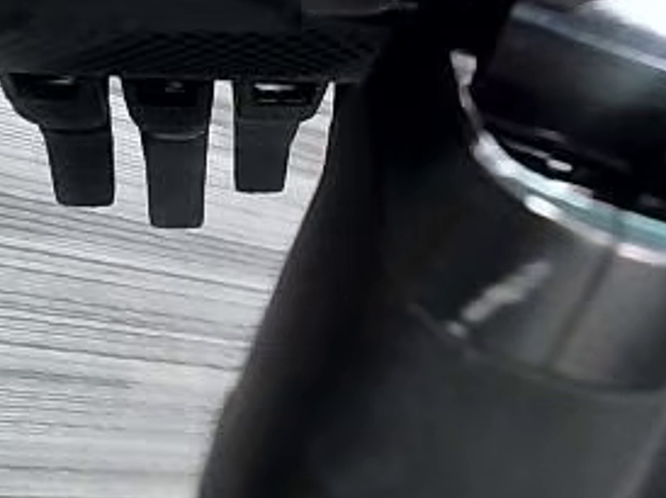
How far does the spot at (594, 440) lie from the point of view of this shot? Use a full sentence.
Judging by eye, the spot at (594, 440) is 7.3 centimeters from the camera.

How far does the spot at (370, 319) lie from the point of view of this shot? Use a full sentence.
Judging by eye, the spot at (370, 319) is 7.3 centimeters from the camera.

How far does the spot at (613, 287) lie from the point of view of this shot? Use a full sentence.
Judging by eye, the spot at (613, 287) is 6.5 centimeters from the camera.

